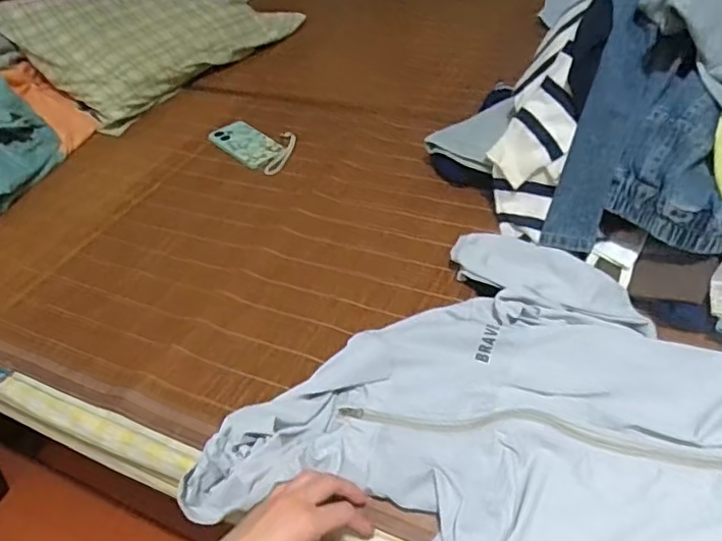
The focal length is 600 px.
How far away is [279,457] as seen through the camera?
555 millimetres

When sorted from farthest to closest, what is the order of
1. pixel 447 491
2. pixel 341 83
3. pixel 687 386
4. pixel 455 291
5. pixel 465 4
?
pixel 465 4
pixel 341 83
pixel 455 291
pixel 687 386
pixel 447 491

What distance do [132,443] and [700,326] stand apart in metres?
0.625

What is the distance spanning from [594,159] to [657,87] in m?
0.097

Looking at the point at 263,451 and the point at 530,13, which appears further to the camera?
the point at 530,13

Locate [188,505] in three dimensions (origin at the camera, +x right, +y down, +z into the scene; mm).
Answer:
(-174, 237, 592)

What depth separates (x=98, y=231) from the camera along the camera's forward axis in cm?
92.1

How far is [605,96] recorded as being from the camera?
0.706 metres

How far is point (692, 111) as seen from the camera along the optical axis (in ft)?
2.077

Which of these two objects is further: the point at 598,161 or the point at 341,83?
the point at 341,83

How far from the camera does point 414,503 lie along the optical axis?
52.1cm

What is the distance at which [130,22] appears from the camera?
1.222m

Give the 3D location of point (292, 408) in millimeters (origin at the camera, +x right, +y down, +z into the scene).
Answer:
(-69, 139, 597)

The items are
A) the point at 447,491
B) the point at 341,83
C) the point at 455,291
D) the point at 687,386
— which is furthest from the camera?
the point at 341,83

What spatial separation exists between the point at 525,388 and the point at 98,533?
1043 millimetres

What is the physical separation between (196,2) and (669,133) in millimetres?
1089

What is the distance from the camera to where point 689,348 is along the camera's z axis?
0.617 metres

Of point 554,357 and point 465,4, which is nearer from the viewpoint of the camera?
point 554,357

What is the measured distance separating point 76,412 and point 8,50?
831mm

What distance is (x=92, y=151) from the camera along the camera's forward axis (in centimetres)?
111.7

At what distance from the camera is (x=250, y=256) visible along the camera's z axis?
2.703 ft

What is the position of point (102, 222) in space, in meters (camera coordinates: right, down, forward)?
(-0.408, -0.075, 0.933)

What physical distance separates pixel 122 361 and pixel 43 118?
2.106 ft
